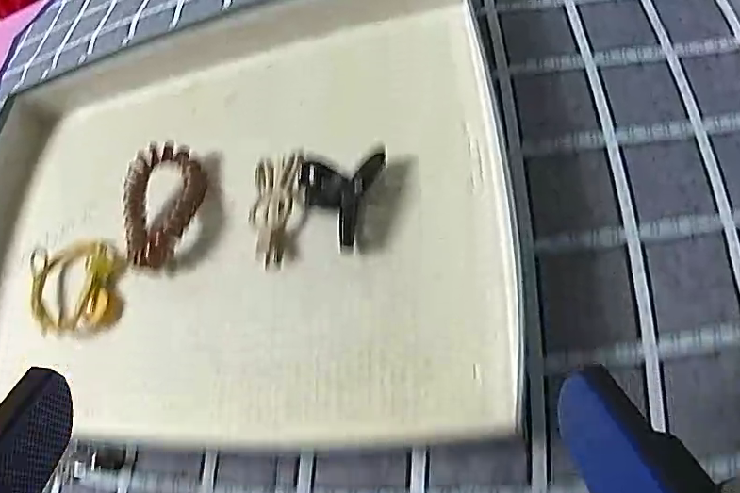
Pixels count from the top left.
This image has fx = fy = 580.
The answer for where the tray at (394,340) is vertically in the image relative to the brown coil is down.
The horizontal direction the tray at (394,340) must move in the image to reach the brown coil is left.
